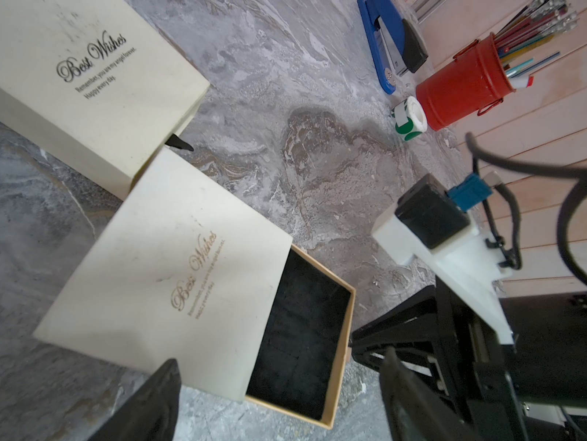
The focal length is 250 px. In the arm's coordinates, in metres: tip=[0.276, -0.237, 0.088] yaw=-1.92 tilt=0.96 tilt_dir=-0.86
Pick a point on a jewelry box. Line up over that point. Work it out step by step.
Jewelry box: pixel (163, 275)
Spot straight below the gripper: (238, 354)
Offset right in the image ≈ -0.039 m
Offset up in the image ≈ 0.034 m
Image right, in the arm's axes = (cos(yaw), sin(yaw)) = (cos(-1.92), sin(-1.92)) = (-0.342, -0.940)
Image up, in the arm's axes = (-sin(yaw), cos(yaw)) = (0.940, -0.342)
Move = offset right × image right + offset up × image up = -0.039 × (-0.342, -0.940) + 0.034 × (0.940, -0.342) = (0.045, 0.025) m
Target = tip + move = (0.276, -0.237) + (0.045, 0.025) = (0.321, -0.212) m
Length of the move = √(0.045² + 0.025²) = 0.051 m
Lined up before the move (within 0.02 m)? 0.051 ≥ 0.02, so no
